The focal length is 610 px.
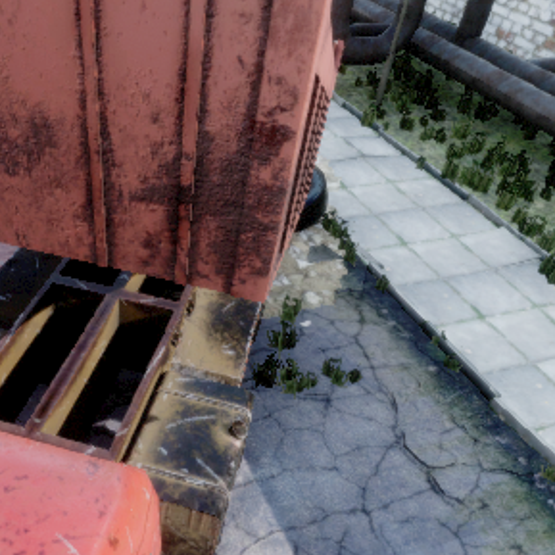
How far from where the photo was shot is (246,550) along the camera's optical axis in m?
5.72

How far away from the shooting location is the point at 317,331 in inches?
345

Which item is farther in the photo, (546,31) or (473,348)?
(546,31)

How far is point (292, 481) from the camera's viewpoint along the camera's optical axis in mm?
6531

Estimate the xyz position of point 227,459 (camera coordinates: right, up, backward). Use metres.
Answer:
(-0.40, -1.47, -4.76)

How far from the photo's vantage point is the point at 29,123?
10.5 feet

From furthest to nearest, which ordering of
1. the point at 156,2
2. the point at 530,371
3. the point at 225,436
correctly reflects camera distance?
the point at 530,371, the point at 225,436, the point at 156,2

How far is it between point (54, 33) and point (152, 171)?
2.52ft

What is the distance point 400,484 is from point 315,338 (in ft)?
8.08

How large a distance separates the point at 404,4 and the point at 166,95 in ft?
41.5

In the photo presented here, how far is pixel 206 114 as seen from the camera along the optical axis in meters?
3.06

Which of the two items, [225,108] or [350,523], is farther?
[350,523]

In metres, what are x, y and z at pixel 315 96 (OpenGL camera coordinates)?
(0.18, 1.02, -3.95)

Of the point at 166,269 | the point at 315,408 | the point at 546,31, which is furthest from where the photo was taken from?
the point at 546,31

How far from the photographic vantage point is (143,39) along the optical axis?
2.89m

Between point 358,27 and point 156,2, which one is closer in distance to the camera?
point 156,2

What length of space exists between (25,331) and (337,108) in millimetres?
11696

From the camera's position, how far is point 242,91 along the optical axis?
297cm

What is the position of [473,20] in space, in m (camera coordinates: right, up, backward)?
(4.36, 5.79, -16.72)

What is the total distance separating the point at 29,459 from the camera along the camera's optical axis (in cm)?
186

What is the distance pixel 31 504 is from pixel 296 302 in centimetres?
698

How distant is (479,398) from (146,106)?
6466 mm

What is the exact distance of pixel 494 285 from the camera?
34.3ft
